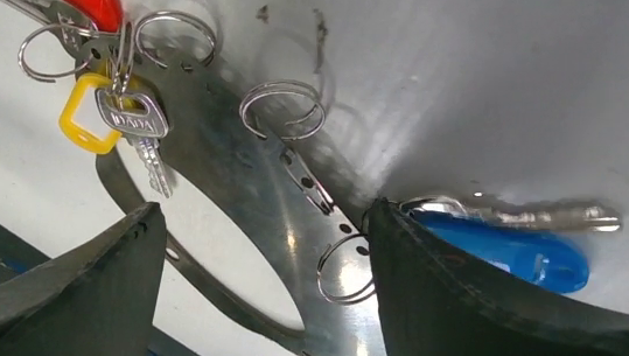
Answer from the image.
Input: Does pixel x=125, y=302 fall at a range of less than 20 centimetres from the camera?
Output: yes
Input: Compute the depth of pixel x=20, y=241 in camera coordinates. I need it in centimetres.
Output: Somewhere near 30.8 centimetres.
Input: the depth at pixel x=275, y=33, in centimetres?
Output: Its depth is about 12.7 centimetres.
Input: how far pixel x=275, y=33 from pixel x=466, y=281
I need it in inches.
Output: ~3.0 inches
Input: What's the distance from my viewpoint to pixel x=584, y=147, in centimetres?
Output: Approximately 11.5 centimetres.
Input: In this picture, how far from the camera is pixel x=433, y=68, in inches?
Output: Around 4.6 inches.
